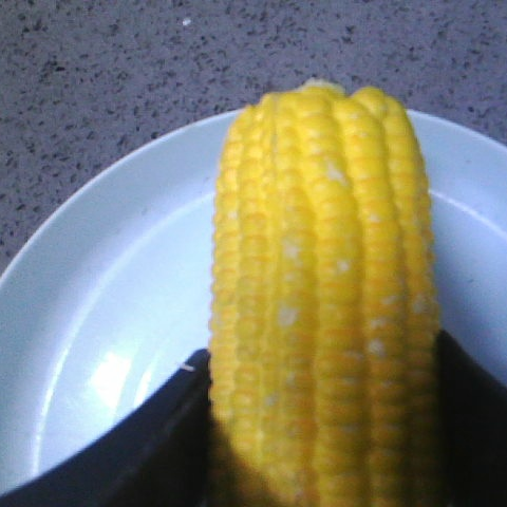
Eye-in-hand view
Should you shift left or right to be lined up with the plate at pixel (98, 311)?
left

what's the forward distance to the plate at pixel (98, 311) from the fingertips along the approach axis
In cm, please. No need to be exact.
about 4cm

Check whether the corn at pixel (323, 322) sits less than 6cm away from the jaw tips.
yes

